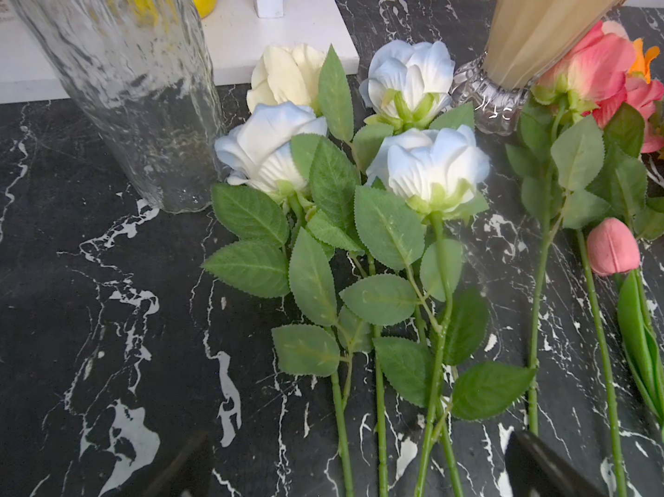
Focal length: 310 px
Q: in the end effector's frame, how should the end effector translate to align with the white-blue rose seen at (406, 86) in m?
Right 0.037 metres / up 0.100 metres.

Should the hand be moved left or right to match up with the pink tulip bud seen at (614, 256)?
Right.

Looking down the gripper's axis, how far ahead of the tips is the white-blue rose seen at (406, 86) in m?
About 0.229 metres.

What distance is the pink tulip bud seen at (614, 256) from the camera at in m?
About 0.255 metres.

